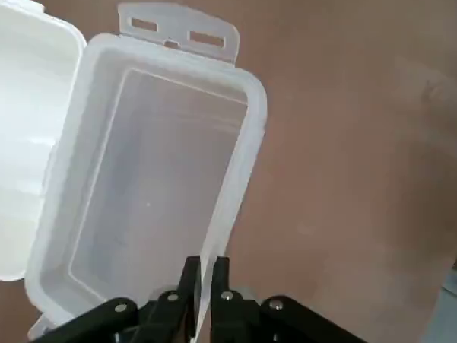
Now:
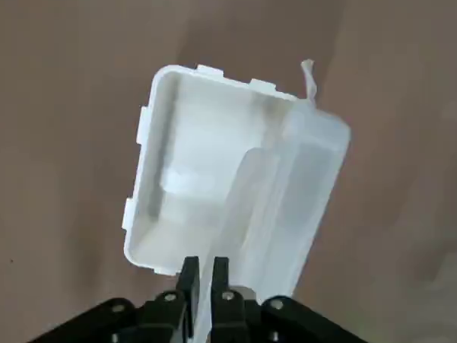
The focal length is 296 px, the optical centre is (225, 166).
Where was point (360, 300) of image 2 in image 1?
hidden
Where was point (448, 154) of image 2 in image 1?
[313, 145]
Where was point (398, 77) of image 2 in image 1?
[251, 53]
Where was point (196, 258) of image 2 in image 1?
on the gripper
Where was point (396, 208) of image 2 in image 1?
[262, 205]
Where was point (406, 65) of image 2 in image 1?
[258, 40]
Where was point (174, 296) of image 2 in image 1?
on the gripper
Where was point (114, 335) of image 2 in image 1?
on the gripper
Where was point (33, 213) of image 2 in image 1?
out of view
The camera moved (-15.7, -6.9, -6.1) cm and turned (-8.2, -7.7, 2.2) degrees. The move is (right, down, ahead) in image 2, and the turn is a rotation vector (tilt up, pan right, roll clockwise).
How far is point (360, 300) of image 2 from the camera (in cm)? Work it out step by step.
Same point in image 1: hidden, so can't triangulate
Estimated depth: about 49.3 cm
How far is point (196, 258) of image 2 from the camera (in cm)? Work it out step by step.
Same point in image 1: it moves with the camera, so can't triangulate
Estimated depth: about 14.5 cm
